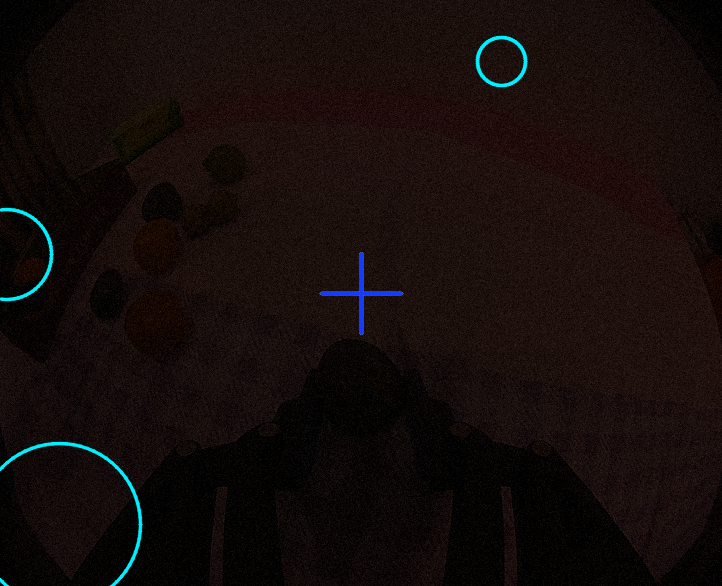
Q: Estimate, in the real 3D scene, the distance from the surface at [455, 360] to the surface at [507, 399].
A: 3.5 cm
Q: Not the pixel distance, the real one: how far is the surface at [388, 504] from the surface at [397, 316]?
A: 9.3 cm
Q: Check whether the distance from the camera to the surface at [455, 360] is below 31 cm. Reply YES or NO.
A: YES
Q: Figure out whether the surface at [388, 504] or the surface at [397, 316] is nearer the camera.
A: the surface at [388, 504]
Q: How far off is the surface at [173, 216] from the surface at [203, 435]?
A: 17.7 cm
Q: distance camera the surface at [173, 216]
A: 18.7 cm
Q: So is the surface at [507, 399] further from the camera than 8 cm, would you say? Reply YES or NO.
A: YES
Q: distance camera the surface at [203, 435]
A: 11.3 cm
